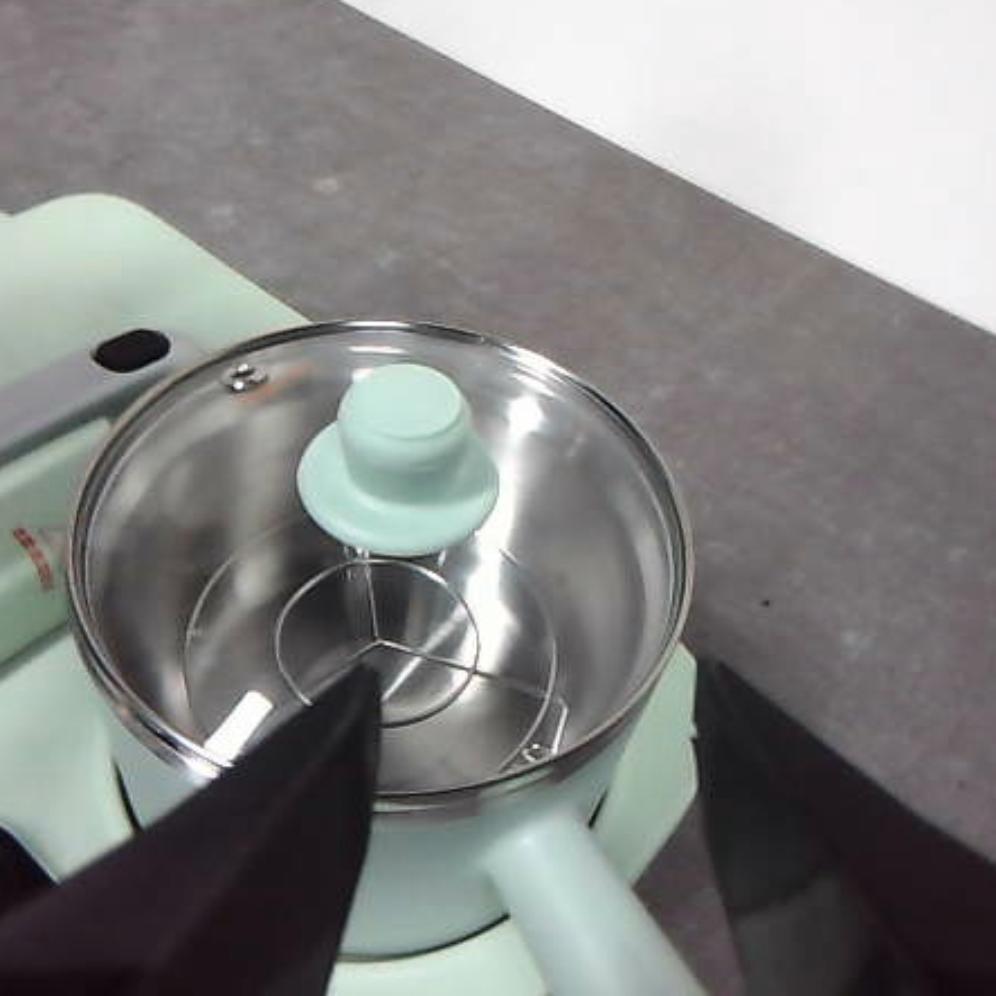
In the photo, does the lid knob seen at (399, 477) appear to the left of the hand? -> yes
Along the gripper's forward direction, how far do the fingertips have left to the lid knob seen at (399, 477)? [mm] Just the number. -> 112
